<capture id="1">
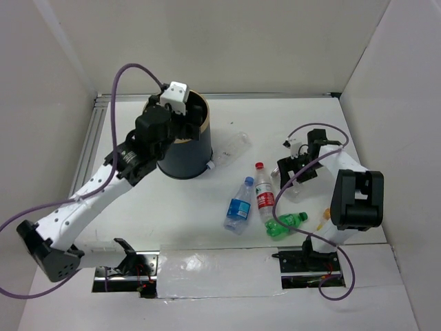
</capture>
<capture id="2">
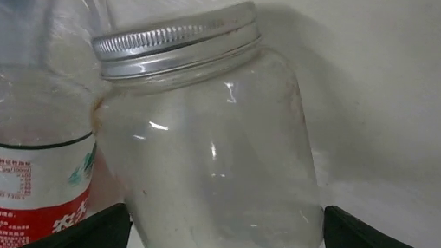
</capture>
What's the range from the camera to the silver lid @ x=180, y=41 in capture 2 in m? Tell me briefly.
The range from the camera to the silver lid @ x=180, y=41 in capture 2 is 0.103 m.
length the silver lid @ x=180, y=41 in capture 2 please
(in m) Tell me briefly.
Tip to tip, the silver lid @ x=180, y=41 in capture 2 measures about 0.055 m.
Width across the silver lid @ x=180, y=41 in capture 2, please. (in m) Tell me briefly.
The silver lid @ x=180, y=41 in capture 2 has a width of 0.014 m.
